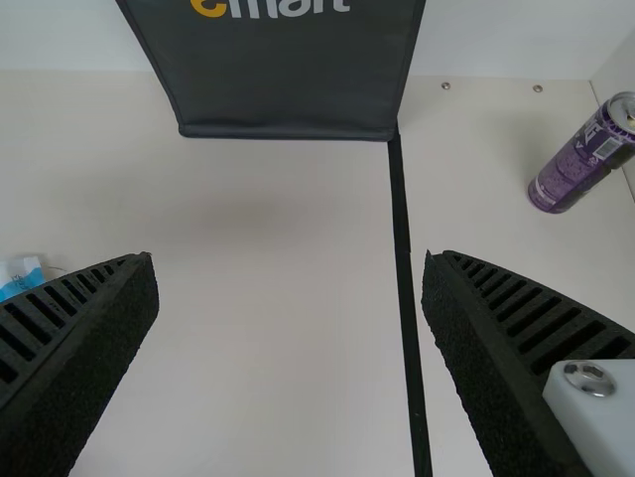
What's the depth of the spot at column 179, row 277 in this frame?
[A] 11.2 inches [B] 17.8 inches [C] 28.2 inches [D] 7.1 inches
B

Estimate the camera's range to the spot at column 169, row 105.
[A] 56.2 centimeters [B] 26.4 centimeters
A

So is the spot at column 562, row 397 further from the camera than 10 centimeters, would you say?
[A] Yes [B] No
B

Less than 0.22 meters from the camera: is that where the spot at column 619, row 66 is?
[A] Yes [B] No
B

